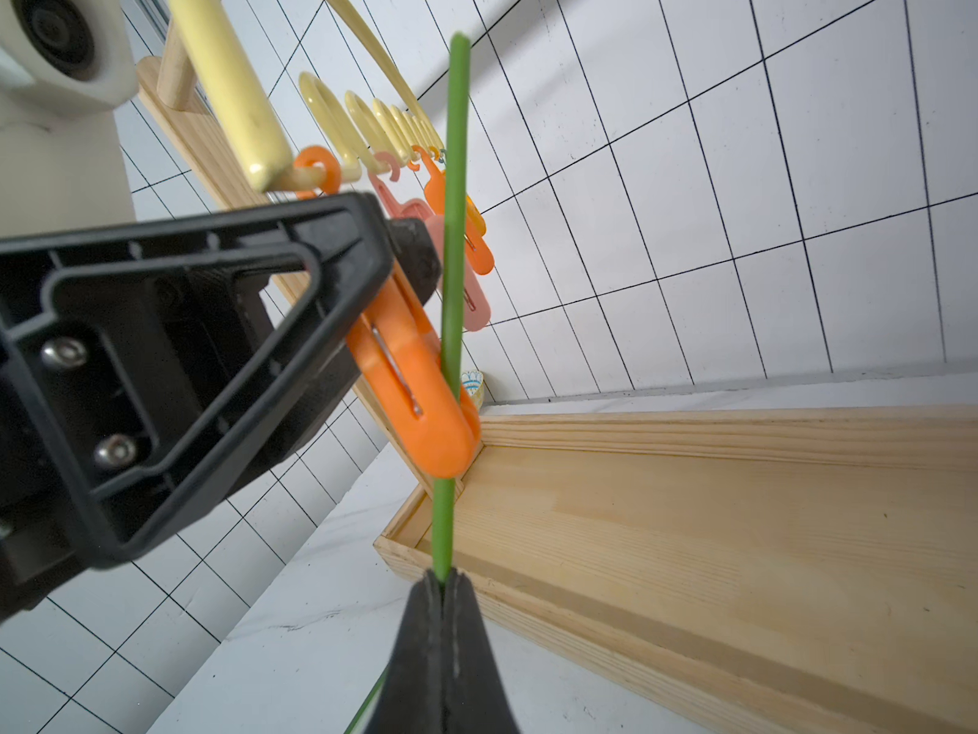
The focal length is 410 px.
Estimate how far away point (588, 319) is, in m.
0.582
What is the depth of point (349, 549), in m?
0.645
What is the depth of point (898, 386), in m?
0.376
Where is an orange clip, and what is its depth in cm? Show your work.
Location: (410, 380)
Edge pixels: (376, 396), (439, 363)
Apparent size = √((439 - 376)² + (396 - 363)²) = 71 px
Physical size ≈ 1.5 cm
Distance from the camera = focal length · physical size / apparent size = 410 · 1.5 / 71 = 8.7 cm
